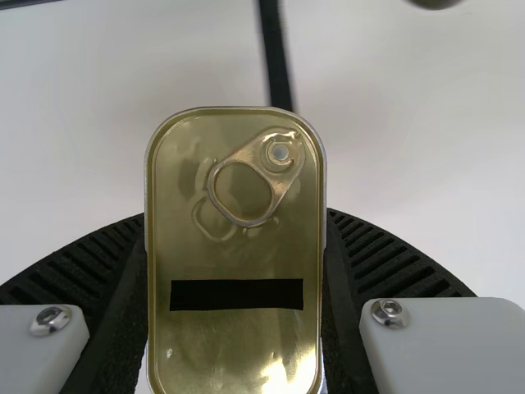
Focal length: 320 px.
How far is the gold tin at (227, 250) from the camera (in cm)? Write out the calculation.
Physical size: about 5.2 cm
Endpoints: (146, 250), (322, 250)
Size in the image = 322 - 146 = 176 px
Depth = focal length * physical size / size in the image = 320 * 5.2 / 176 = 9.5 cm
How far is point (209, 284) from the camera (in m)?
0.095
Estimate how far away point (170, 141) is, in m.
0.094
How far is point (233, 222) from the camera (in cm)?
9.4
